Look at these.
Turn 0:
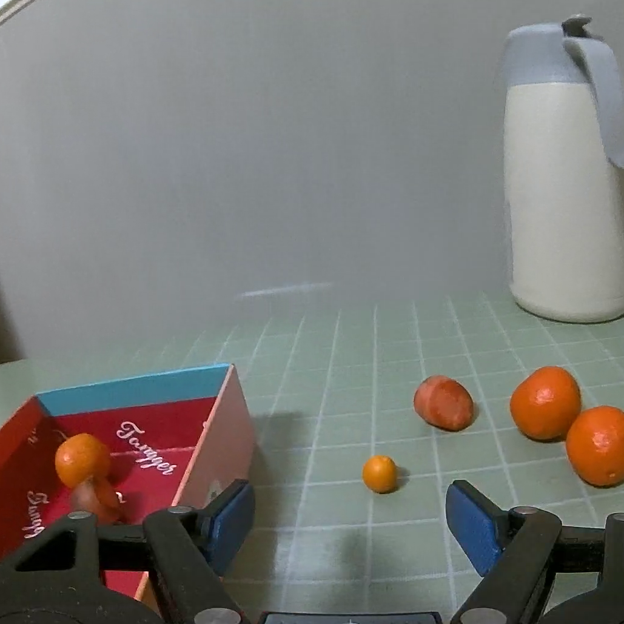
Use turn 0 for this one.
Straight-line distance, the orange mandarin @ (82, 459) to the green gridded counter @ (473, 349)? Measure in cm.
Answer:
29.7
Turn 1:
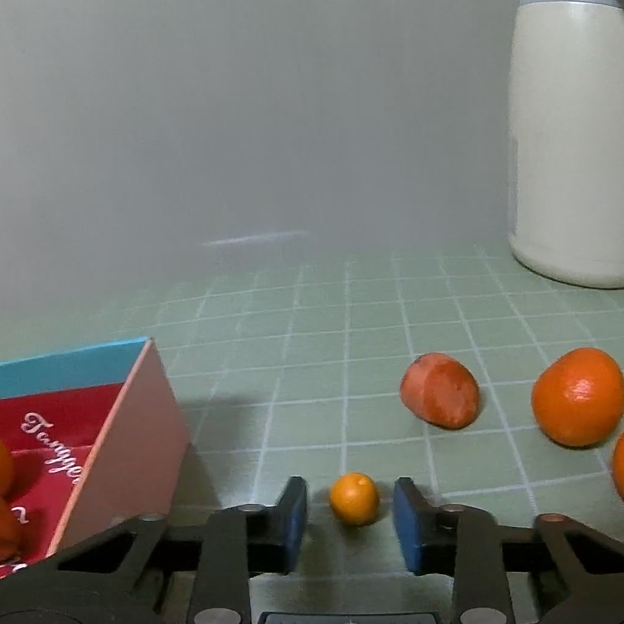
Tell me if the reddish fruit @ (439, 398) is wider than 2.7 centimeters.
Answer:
Yes
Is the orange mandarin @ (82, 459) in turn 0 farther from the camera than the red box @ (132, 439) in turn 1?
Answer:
Yes
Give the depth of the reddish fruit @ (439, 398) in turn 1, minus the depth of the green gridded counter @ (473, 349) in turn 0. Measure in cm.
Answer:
-16.5
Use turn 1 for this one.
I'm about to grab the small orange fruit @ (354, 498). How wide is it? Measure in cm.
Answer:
1.8
